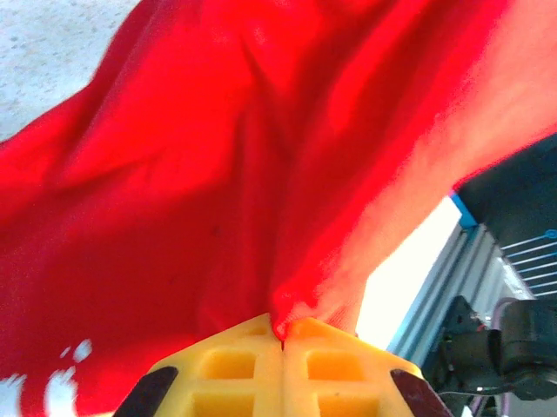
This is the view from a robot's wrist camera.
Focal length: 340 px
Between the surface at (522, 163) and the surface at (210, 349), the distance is 665 millimeters.
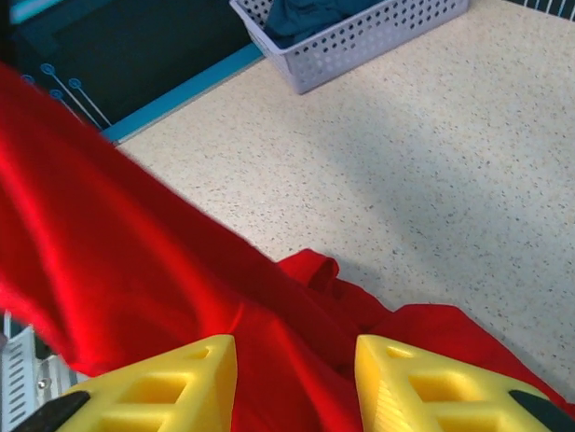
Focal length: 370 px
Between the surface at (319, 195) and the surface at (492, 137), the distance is 217 millimeters.
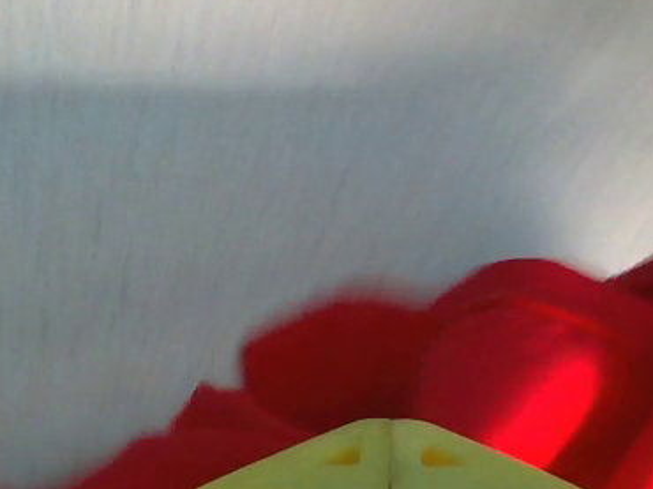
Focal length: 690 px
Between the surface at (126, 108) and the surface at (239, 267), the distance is 94 millimeters.
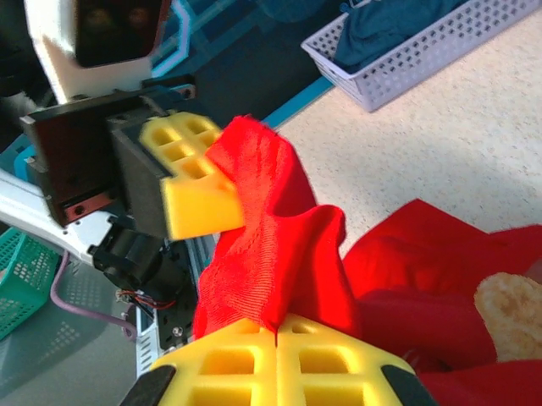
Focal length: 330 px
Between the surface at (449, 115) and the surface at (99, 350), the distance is 652 millimeters.
